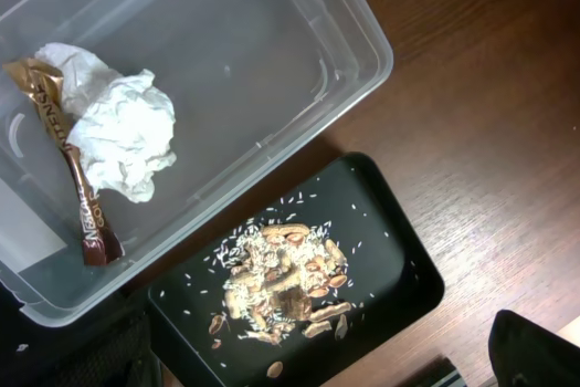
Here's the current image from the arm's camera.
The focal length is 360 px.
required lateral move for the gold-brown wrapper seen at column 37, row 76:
left
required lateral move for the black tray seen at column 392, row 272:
right
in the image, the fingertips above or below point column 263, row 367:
above
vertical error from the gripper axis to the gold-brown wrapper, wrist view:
up by 41 mm
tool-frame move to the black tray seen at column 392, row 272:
right by 82 mm; down by 172 mm; forward by 256 mm
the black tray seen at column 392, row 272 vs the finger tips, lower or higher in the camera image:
higher
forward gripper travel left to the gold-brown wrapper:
210 mm
